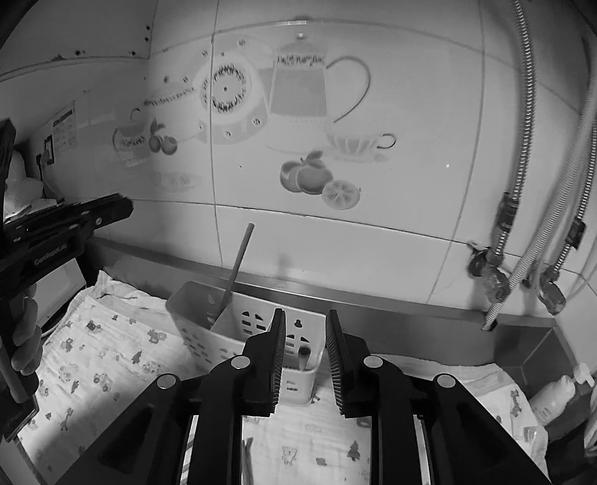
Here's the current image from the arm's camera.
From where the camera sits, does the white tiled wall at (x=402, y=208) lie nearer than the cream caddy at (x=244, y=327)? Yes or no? yes
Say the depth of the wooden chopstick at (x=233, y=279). 28.3 cm
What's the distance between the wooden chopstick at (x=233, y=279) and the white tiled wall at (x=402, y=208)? 22.1 cm
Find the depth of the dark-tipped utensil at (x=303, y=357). 30.7 cm
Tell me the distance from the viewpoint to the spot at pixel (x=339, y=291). 35.4 cm
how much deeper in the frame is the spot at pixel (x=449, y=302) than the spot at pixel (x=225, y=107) 4.9 cm
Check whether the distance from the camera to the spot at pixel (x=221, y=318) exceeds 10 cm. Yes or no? yes
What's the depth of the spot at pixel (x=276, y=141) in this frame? 27.6 cm
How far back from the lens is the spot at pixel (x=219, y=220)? 35.0 cm
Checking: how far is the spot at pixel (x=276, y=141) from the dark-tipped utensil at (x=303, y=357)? 28.2 cm
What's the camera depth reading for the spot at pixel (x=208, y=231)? 36.5 cm
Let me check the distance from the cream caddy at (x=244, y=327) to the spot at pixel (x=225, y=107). 29.5 cm
